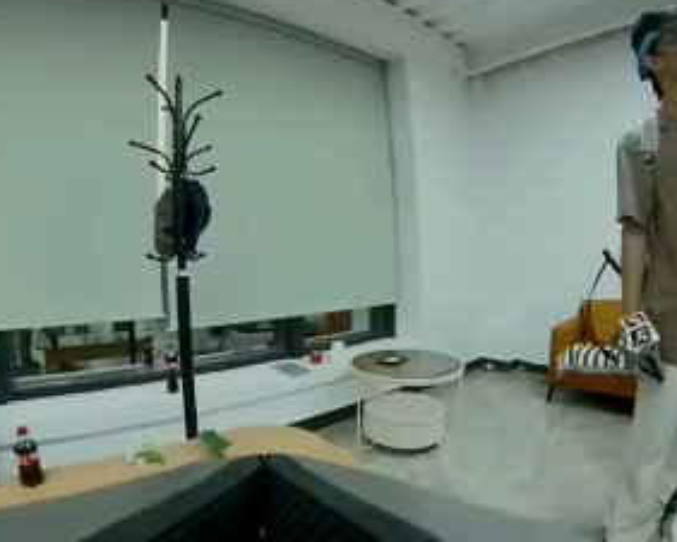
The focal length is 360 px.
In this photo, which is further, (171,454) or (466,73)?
(466,73)

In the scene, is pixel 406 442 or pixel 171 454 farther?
pixel 406 442

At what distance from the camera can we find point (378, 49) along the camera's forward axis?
8.399ft

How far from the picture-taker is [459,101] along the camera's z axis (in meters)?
3.11

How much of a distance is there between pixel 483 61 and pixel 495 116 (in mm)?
504

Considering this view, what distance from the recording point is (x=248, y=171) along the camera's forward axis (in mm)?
1971

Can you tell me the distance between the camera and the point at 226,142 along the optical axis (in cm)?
187.9

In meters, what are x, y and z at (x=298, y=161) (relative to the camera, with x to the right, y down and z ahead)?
(-0.233, -0.680, 2.200)

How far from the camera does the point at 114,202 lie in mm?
1502

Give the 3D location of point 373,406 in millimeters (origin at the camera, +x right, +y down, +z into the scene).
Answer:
(207, 746, 1970)

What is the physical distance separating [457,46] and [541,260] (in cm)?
197.9

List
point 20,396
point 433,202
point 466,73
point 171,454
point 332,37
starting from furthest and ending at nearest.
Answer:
1. point 466,73
2. point 433,202
3. point 332,37
4. point 20,396
5. point 171,454

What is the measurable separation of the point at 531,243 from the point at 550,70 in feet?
4.77

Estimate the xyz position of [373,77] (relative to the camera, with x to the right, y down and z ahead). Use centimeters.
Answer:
(31.1, -149.8, 268.2)

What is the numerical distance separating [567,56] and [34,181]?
12.410ft

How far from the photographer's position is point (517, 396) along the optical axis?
2.55 meters

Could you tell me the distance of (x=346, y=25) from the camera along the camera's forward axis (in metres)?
2.25

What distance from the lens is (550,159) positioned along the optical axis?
2.83m

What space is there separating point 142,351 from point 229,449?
1.00m

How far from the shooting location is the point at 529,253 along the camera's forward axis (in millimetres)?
3032

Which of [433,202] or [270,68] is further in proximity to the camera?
[433,202]

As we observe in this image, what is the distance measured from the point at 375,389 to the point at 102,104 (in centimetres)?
231.1

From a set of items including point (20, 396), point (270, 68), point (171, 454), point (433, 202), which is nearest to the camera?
point (171, 454)
